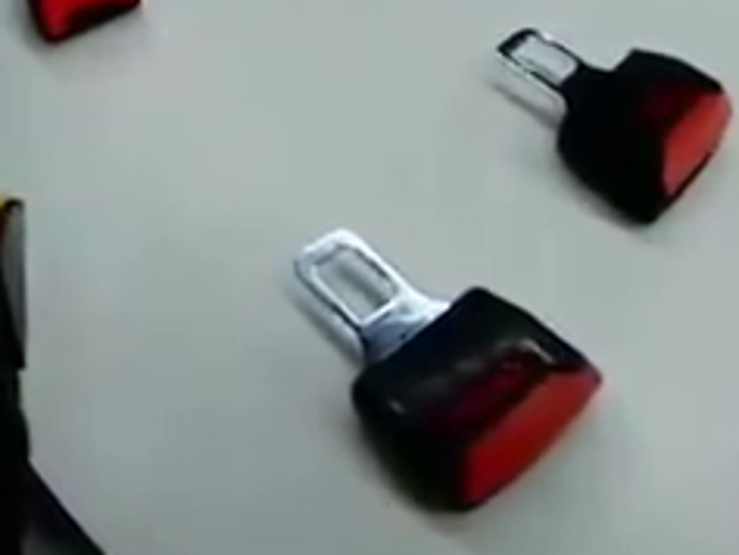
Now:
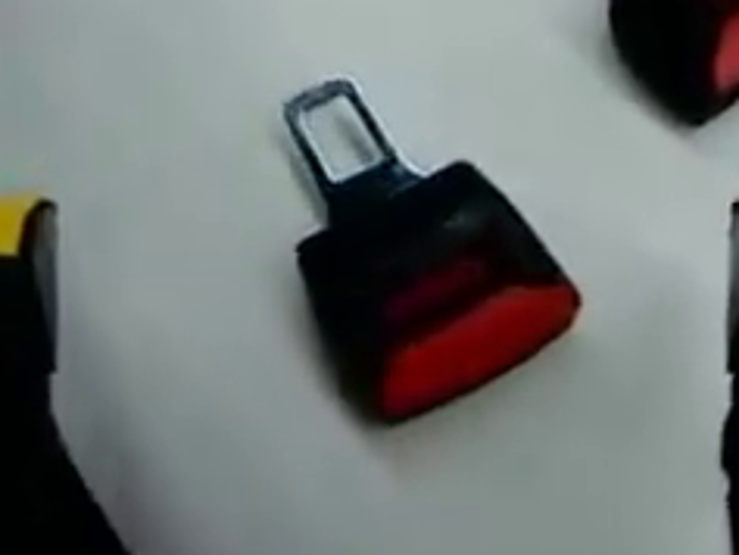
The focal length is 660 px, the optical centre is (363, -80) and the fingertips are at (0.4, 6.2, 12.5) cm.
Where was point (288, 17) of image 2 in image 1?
[267, 177]
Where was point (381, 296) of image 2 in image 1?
[442, 406]
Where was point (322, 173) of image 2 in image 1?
[348, 318]
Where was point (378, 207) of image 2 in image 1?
[410, 337]
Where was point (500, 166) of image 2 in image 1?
[493, 285]
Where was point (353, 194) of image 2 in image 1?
[383, 332]
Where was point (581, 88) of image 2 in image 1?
[543, 208]
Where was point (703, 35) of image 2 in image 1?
[651, 150]
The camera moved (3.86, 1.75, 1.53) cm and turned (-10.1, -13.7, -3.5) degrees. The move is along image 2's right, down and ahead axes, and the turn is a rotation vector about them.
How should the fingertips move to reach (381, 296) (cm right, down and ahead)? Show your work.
In image 1: (442, 406)
Lens distortion: significant, but it mostly cancels in the depth
Corrected for the turn = (442, 406) rotated by (10.1, 13.7, 3.5) degrees = (567, 272)
Shift in x = 567 - 381 = 186 px
Pixels from centre = 567 - 363 = 204 px
Depth = (focal length * move right - pixels from centre * move ahead) / shift = (660 * 3.86 - 204 * 1.53) / 186 = (2547.6 - 312.12) / 186 = 2235.48 / 186 = 12.0 cm
Right of the camera ~ 0.4 cm
Down from the camera ~ 7.8 cm
Offset = (right, down, depth) - fingertips = (0.4, 7.8, 12.0) - (0.4, 6.2, 12.5) = (0.0, 1.6, -0.5) cm
If I closed now, would that point be between the fingertips? maybe
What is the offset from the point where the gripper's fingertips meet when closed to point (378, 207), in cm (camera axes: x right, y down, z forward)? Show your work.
In image 1: (410, 337)
Lens distortion: significant, but it mostly cancels in the depth
Corrected for the turn = (410, 337) rotated by (10.1, 13.7, 3.5) degrees = (541, 208)
Shift in x = 541 - 378 = 163 px
Pixels from centre = 541 - 363 = 178 px
Depth = (focal length * move right - pixels from centre * move ahead) / shift = (660 * 3.86 - 178 * 1.53) / 163 = (2547.6 - 272.34) / 163 = 2275.26 / 163 = 14.0 cm
Right of the camera ~ 0.4 cm
Down from the camera ~ 6.5 cm
Offset = (right, down, depth) - fingertips = (0.4, 6.5, 14.0) - (0.4, 6.2, 12.5) = (0.0, 0.3, 1.5) cm
If I closed now, would that point be between the fingertips? maybe
